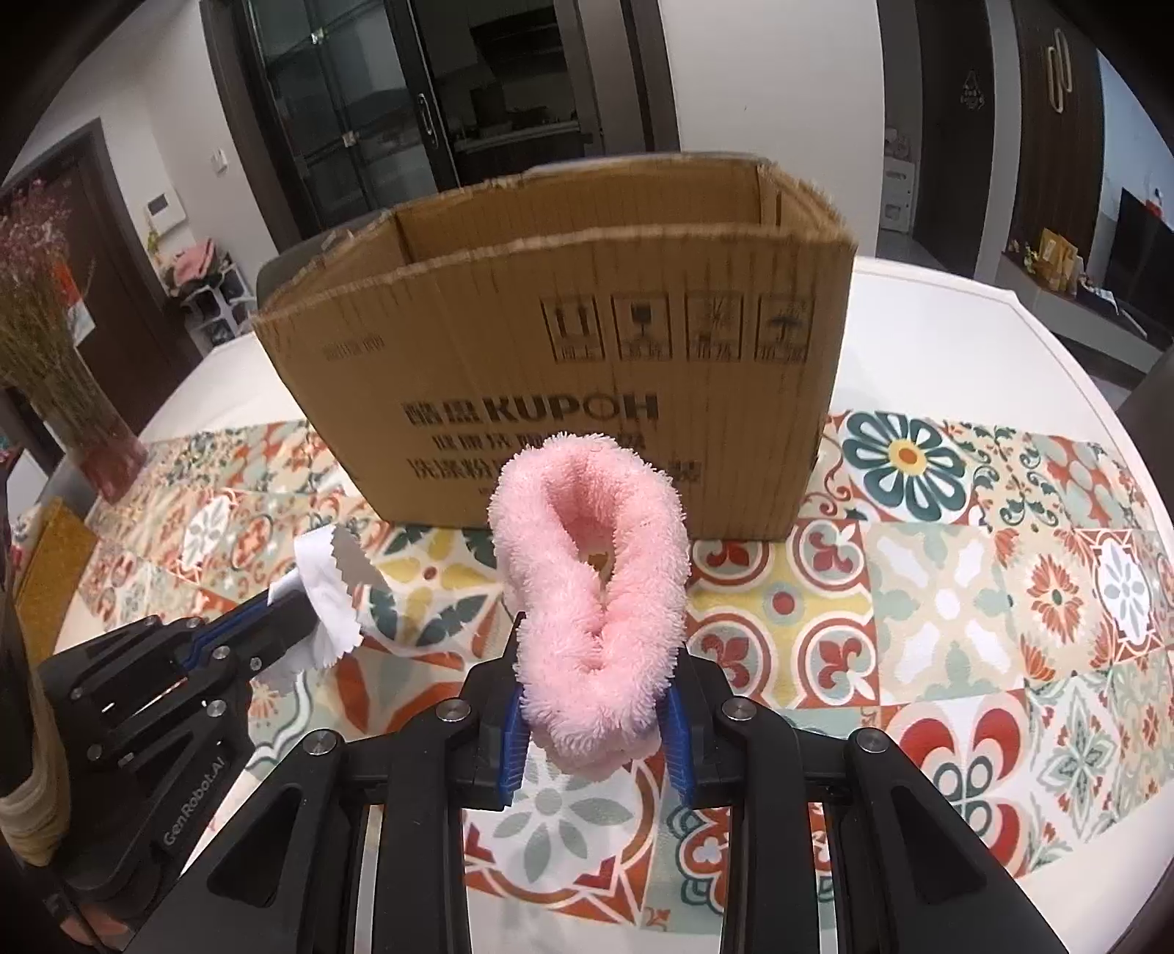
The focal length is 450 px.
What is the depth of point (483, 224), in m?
0.232
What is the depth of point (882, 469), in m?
0.227
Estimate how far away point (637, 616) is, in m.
0.093
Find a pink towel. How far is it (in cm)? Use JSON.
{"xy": [596, 650], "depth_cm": 9.3}
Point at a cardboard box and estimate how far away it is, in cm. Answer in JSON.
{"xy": [658, 303], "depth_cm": 12.0}
